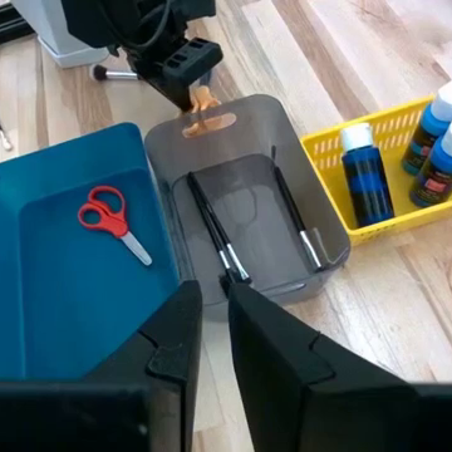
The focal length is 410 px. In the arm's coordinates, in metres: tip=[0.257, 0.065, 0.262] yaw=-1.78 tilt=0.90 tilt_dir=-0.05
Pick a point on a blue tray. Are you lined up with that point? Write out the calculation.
Blue tray: pixel (69, 294)
Going straight down, the gripper lands at: (254, 412)
Error right in the image ≈ -0.183 m
Error up in the image ≈ 0.119 m
Image right, in the arm's axes = (cos(yaw), sin(yaw)) = (cos(-1.78), sin(-1.78)) = (-0.208, -0.978)
Image up, in the arm's axes = (-sin(yaw), cos(yaw)) = (0.978, -0.208)
Move = error right × image right + error up × image up = -0.183 × (-0.208, -0.978) + 0.119 × (0.978, -0.208) = (0.154, 0.154) m
Target = tip + move = (0.257, 0.065) + (0.154, 0.154) = (0.411, 0.219) m
Length of the move = √(0.154² + 0.154²) = 0.218 m
Lined up (within 0.02 m)? 0.218 ≥ 0.02, so no
